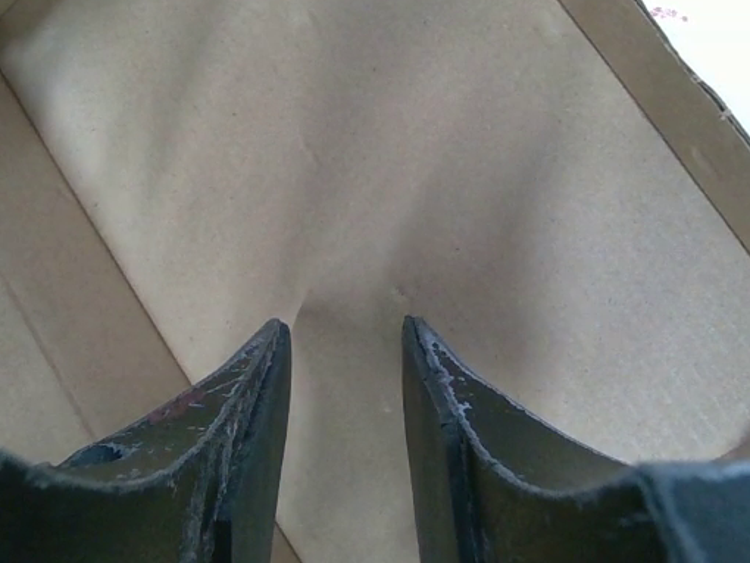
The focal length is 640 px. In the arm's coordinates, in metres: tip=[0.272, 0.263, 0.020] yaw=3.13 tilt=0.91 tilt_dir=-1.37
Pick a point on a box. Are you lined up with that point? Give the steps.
Box: pixel (328, 112)
Where the gripper would land if lowered straight down: (359, 322)
Error right in the picture ≈ -0.007 m
Error up in the picture ≈ 0.052 m
Picture right, in the arm's axes = (cos(yaw), sin(yaw)) = (cos(3.13), sin(3.13)) = (-1.000, 0.012)
Picture up, in the arm's axes = (-sin(yaw), cos(yaw)) = (-0.012, -1.000)
Move = error right · picture right + error up · picture up = -0.007 · (-1.000, 0.012) + 0.052 · (-0.012, -1.000) = (0.006, -0.052) m
Goal = tip + move = (0.272, 0.263) + (0.006, -0.052) = (0.278, 0.211) m
Distance to move = √(0.006² + (-0.052)²) = 0.052 m
Lined up (within 0.02 m)? 0.052 ≥ 0.02, so no
